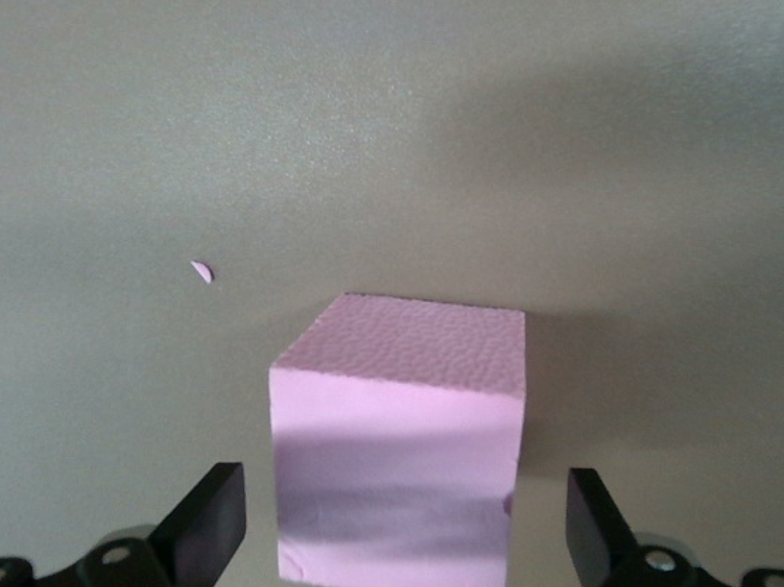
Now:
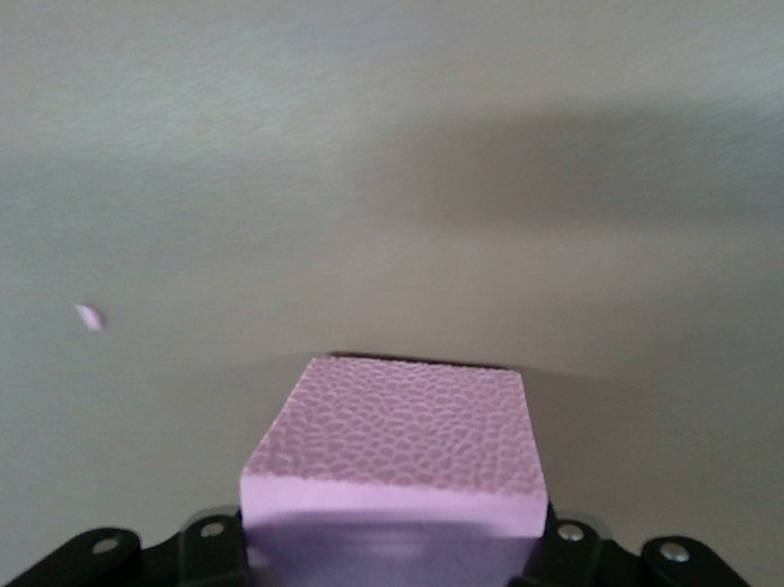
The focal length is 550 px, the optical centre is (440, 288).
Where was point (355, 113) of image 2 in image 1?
[415, 30]
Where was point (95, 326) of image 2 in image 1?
[206, 280]
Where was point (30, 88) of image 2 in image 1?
[126, 69]
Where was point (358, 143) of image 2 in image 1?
[422, 58]
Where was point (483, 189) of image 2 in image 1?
[548, 80]
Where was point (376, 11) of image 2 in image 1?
out of view
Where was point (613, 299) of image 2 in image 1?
[693, 167]
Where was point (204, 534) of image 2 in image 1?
on the gripper
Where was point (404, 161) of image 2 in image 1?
[468, 67]
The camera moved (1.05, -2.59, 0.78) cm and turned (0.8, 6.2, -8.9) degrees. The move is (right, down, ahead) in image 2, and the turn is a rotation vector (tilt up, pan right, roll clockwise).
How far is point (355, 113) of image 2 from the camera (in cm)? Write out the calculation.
Match in image 1: (415, 30)
Lens distortion: small
Without the rotation = (415, 30) rotated by (-0.8, -6.2, 8.9) degrees = (395, 32)
Parallax in y = 32 − 113 = -81 px
Pixels from centre = 32 − 288 = -256 px
Depth = (focal length × move down − pixels from centre × move ahead) / parallax = (550 × (-2.59) − (-256) × 0.78) / (-81) = (-1424.5 − (-199.68)) / (-81) = -1224.82 / (-81) = 15.1 cm
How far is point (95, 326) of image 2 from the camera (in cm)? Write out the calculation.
Match in image 1: (206, 280)
Lens distortion: small
Without the rotation = (206, 280) rotated by (-0.8, -6.2, 8.9) degrees = (136, 245)
Parallax in y = 245 − 326 = -81 px
Pixels from centre = 245 − 288 = -43 px
Depth = (focal length × move down − pixels from centre × move ahead) / parallax = (550 × (-2.59) − (-43) × 0.78) / (-81) = (-1424.5 − (-33.54)) / (-81) = -1390.96 / (-81) = 17.2 cm
